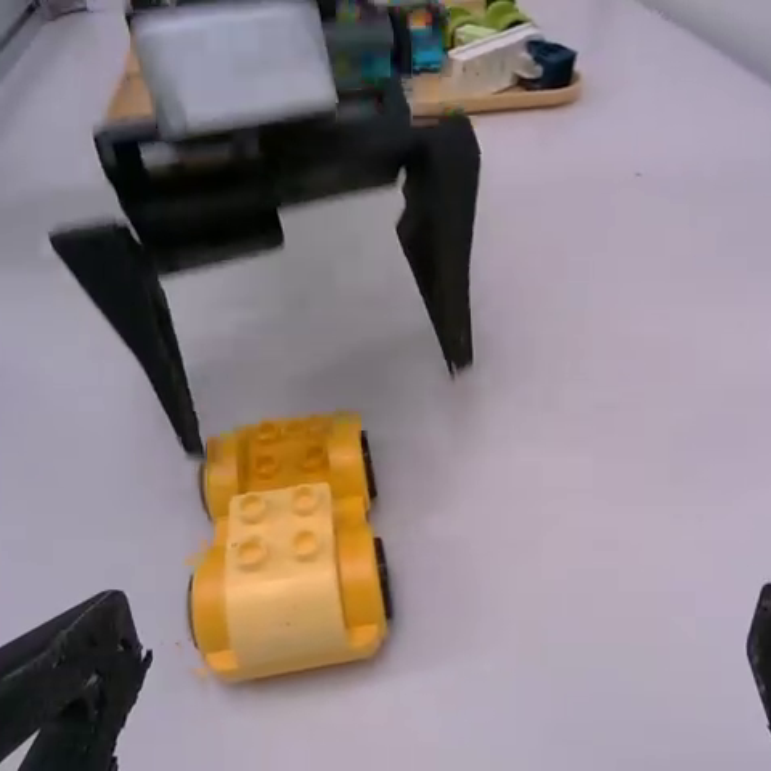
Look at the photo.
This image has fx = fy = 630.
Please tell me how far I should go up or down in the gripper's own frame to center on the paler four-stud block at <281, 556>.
5.0 centimeters down
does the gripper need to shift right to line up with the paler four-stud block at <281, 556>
no
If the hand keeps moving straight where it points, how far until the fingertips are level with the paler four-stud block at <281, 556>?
about 7.3 centimeters
